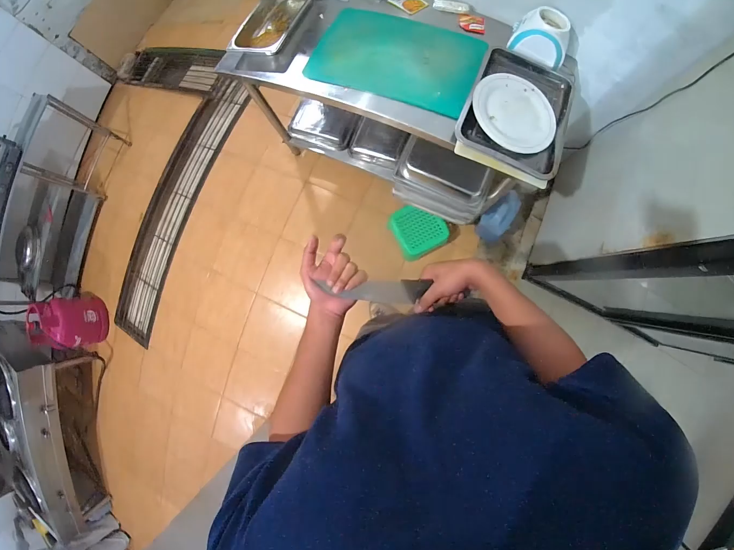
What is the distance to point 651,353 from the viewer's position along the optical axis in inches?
47.66

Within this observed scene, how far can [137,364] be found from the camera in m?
1.525

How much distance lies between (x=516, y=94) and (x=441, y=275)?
53.2 cm

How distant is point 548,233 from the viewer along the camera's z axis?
1.176 metres

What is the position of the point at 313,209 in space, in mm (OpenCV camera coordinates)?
(-250, -303, 1513)

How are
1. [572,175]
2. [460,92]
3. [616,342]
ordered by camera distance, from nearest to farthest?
1. [460,92]
2. [572,175]
3. [616,342]

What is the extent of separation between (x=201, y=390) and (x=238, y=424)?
0.272m

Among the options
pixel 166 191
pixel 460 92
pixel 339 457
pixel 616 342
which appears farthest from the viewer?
pixel 166 191

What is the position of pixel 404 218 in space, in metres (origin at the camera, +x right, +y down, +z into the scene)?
(0.153, -0.233, 1.361)

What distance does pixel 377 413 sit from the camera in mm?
288

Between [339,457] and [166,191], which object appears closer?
[339,457]

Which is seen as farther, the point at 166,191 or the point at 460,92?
the point at 166,191

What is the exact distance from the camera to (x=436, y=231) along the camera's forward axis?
1368 mm

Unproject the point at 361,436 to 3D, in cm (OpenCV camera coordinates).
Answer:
(-0.7, 13.9, 26.4)

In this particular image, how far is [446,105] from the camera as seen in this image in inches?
28.02

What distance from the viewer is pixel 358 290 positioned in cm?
56.4

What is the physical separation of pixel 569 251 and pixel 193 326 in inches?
67.86

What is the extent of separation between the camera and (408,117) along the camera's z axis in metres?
2.464

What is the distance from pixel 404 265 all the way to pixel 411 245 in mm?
117

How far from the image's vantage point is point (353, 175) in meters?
1.492

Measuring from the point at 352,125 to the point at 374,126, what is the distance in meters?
0.090

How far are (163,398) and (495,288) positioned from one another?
189.3cm
